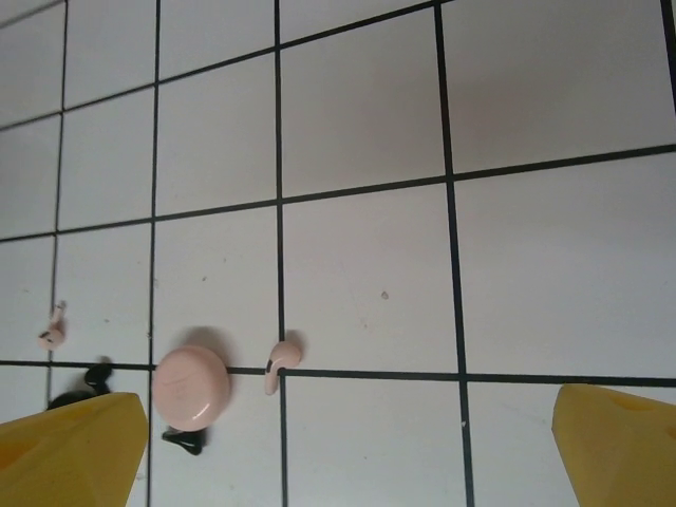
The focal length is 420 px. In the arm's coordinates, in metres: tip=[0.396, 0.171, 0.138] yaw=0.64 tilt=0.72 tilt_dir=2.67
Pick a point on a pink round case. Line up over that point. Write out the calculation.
Pink round case: pixel (191, 387)
Where the gripper would land: (437, 365)
Error right in the image ≈ -0.135 m
Error up in the image ≈ -0.013 m
Image right, in the arm's axes = (cos(yaw), sin(yaw)) = (cos(0.64), sin(0.64)) = (0.802, 0.597)
Image up, in the arm's axes = (-sin(yaw), cos(yaw)) = (-0.597, 0.802)
Move = error right · image right + error up · image up = -0.135 · (0.802, 0.597) + (-0.013) · (-0.597, 0.802) = (-0.101, -0.091) m
Target = tip + move = (0.396, 0.171) + (-0.101, -0.091) = (0.295, 0.080) m
Length of the move = √((-0.101)² + (-0.091)²) = 0.136 m
Lined up to begin with (within 0.02 m)? 0.136 ≥ 0.02, so no
